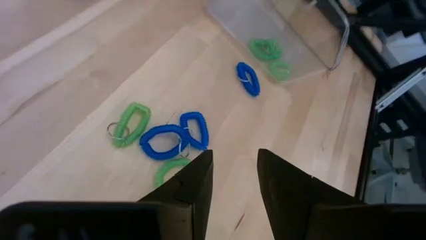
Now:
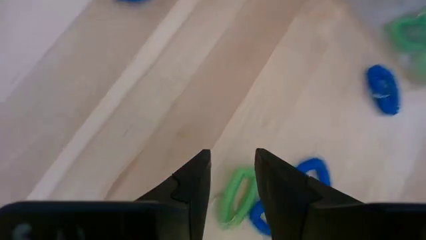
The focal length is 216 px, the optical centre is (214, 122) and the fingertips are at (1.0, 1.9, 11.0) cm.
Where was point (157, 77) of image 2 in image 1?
[78, 39]
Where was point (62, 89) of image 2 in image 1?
out of view
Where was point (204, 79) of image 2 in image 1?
[114, 46]
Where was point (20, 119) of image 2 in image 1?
out of view
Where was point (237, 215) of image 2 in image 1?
[128, 138]
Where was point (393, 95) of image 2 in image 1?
[253, 82]
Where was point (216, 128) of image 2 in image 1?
[120, 78]
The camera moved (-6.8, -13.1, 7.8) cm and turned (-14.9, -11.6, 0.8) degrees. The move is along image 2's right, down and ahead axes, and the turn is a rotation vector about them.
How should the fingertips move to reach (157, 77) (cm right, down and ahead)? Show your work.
In image 1: (78, 39)
Lens distortion: small
With the camera's turn undone = (78, 39) rotated by (14.9, 11.6, -0.8) degrees = (118, -19)
Parallax in y = -19 - 77 = -96 px
Pixels from centre = -19 - 122 = -141 px
Depth = (focal length · move down - pixels from centre · move ahead) / parallax = (216 · (-13.1) - (-141) · 7.8) / (-96) = (-2829.6 - (-1099.8)) / (-96) = -1729.8 / (-96) = 18.0 cm
Right of the camera = (x - centre x) · depth / focal length = (157 - 214) · 18.0 / 216 = -4.8 cm
Down from the camera = (y - centre y) · depth / focal length = (77 - 122) · 18.0 / 216 = -3.8 cm
Offset = (right, down, depth) - fingertips = (-4.8, -3.8, 18.0) - (1.0, 1.9, 11.0) = (-5.8, -5.7, 7.0) cm
Between the fingers? no
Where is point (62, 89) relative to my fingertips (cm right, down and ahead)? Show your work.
In image 1: out of view, so can't triangulate
Depth by eye ≈ 15.7 cm
Right of the camera ≈ -11.2 cm
Down from the camera ≈ -2.5 cm
Offset = (right, down, depth) - fingertips = (-11.2, -2.5, 15.7) - (1.0, 1.9, 11.0) = (-12.2, -4.4, 4.7) cm
Between the fingers? no
